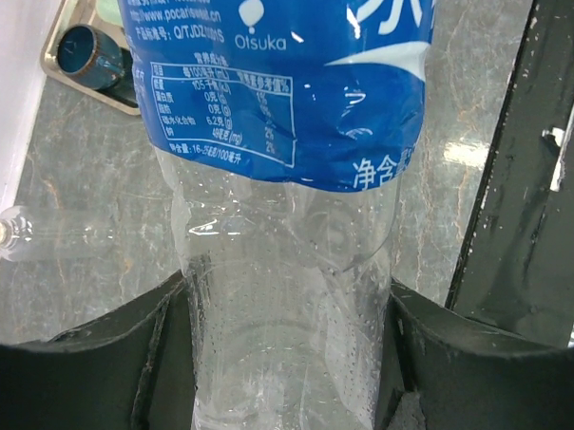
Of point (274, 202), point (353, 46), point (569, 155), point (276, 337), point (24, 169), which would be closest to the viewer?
point (353, 46)

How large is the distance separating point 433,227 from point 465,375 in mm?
398

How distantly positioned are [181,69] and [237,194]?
31mm

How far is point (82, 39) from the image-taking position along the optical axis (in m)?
0.555

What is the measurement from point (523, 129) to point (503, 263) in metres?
0.150

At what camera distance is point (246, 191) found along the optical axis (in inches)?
3.48

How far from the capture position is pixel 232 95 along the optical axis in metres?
0.067

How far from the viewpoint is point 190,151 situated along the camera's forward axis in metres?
0.084

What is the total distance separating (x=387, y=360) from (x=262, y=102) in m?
0.076

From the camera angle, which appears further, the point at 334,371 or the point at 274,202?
the point at 334,371

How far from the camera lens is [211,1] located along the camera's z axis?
2.34 inches

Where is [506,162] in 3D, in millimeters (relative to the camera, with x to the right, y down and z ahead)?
(245, -59, 413)

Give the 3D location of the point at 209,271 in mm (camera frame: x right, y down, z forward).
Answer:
(-23, 17, 109)

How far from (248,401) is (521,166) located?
41.2 centimetres

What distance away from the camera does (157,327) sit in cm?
8.7

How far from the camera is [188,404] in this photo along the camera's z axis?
0.110 m

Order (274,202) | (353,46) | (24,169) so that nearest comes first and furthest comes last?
(353,46), (274,202), (24,169)

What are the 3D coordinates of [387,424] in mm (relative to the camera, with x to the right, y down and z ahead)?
(28, 58, 101)

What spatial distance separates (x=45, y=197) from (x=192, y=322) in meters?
0.639

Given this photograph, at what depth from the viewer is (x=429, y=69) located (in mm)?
445

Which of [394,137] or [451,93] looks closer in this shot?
[394,137]

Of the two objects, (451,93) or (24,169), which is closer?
(451,93)

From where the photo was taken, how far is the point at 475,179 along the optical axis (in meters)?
0.422
